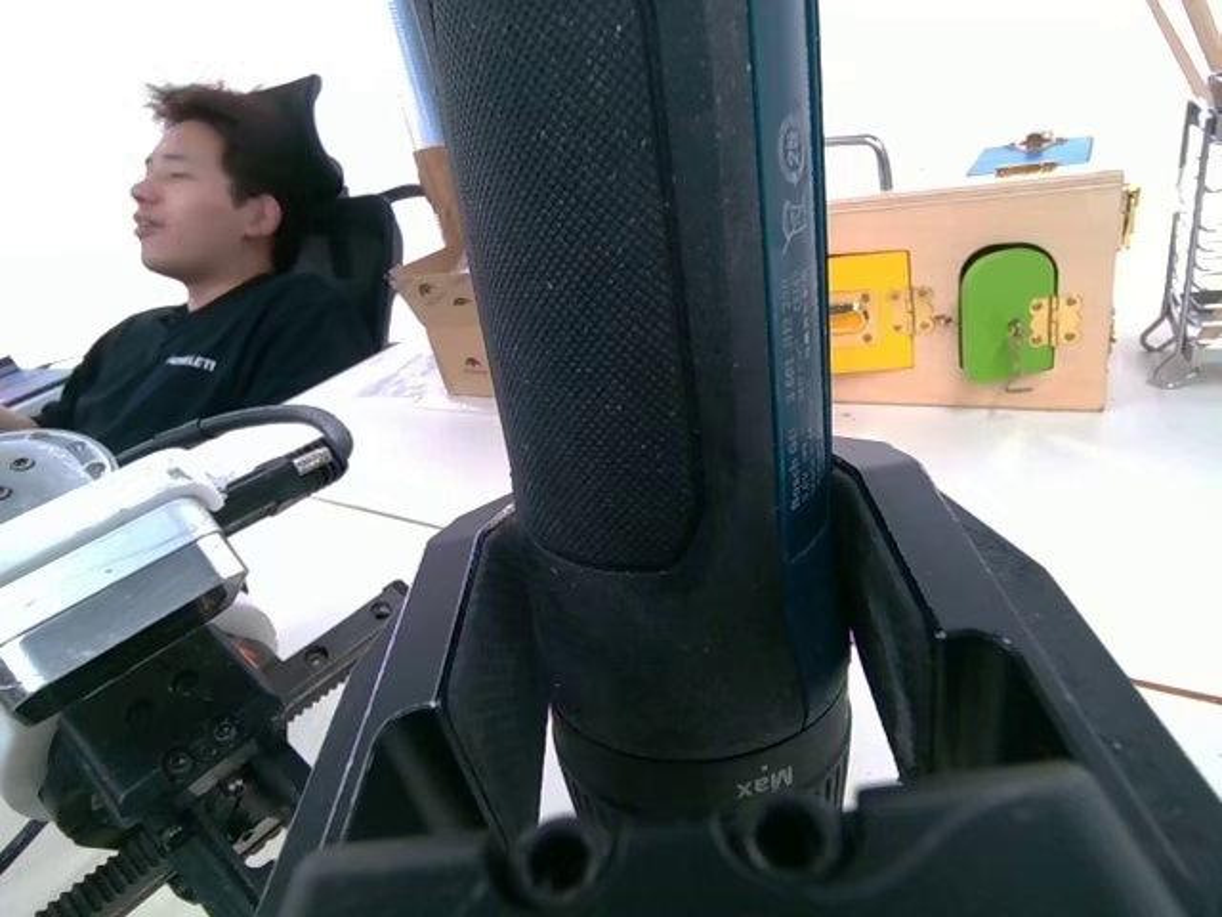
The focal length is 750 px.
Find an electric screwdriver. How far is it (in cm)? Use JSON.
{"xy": [634, 142], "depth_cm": 5.8}
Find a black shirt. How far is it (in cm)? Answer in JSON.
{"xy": [172, 367], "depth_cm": 98.7}
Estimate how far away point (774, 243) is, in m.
0.06
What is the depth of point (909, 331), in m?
0.43
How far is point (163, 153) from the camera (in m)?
0.95
